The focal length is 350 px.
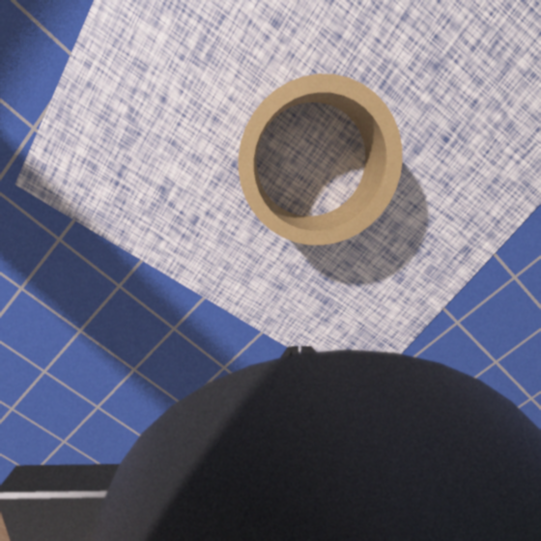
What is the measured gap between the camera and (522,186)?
25.4cm

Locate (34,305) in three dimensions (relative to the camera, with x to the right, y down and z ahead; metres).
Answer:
(-0.190, 0.028, 0.286)

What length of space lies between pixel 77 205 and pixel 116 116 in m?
0.070

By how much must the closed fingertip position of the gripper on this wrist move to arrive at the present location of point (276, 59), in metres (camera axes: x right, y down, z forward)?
(-0.005, -0.160, 0.118)

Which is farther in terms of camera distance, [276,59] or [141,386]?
[141,386]

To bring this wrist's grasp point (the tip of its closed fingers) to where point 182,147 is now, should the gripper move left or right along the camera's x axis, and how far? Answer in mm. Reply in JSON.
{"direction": "left", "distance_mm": 70}

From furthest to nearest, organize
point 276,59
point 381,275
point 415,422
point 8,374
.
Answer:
point 8,374
point 381,275
point 276,59
point 415,422

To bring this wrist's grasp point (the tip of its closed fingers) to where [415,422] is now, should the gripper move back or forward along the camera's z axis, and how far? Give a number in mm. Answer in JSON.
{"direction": "back", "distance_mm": 76}

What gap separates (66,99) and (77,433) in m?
0.284

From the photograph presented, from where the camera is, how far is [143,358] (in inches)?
11.91

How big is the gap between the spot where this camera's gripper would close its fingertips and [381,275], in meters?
0.185

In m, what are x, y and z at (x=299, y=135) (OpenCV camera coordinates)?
(0.020, -0.092, 0.242)

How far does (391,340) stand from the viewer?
0.295 m

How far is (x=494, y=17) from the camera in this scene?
21.9 cm

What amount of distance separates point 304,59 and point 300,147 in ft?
0.174

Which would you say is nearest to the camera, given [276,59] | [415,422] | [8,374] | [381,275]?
[415,422]

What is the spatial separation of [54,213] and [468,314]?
33.0 cm

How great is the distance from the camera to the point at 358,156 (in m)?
0.246

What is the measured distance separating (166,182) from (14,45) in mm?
122

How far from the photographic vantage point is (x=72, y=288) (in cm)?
28.1

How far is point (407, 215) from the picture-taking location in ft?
0.854

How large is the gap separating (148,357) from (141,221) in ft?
0.387

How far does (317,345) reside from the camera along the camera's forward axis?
0.974 feet

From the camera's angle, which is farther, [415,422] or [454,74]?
[454,74]

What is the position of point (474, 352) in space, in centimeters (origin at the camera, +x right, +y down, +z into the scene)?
(17.3, 6.9, 30.1)

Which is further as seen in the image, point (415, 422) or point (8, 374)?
point (8, 374)

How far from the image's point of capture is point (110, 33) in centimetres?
22.2
